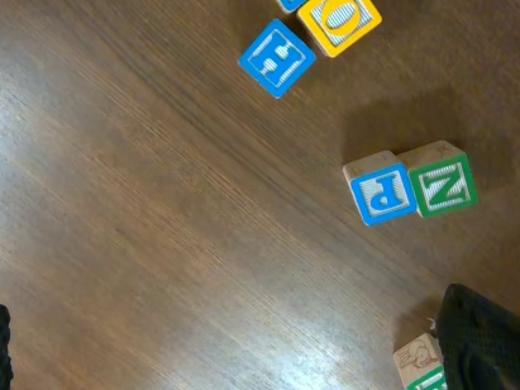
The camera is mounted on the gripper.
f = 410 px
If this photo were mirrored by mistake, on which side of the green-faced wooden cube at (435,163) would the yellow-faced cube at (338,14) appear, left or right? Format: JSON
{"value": "right"}
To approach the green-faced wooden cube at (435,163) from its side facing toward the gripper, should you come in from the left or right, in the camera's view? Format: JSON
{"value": "left"}
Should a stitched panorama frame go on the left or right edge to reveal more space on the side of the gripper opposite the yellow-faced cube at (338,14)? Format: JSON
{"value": "left"}
